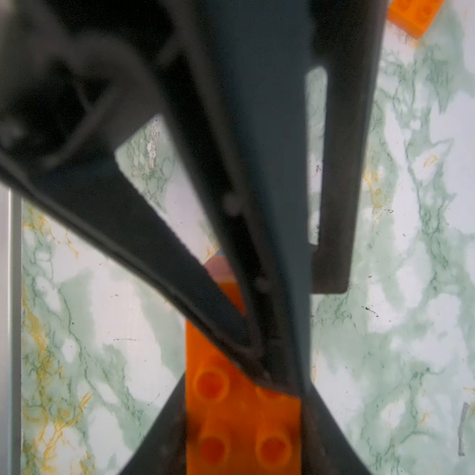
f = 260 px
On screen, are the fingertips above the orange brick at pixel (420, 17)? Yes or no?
no

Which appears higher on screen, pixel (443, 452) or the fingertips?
the fingertips

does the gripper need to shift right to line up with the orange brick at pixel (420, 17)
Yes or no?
yes

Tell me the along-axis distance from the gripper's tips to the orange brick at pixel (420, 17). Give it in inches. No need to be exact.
about 7 inches

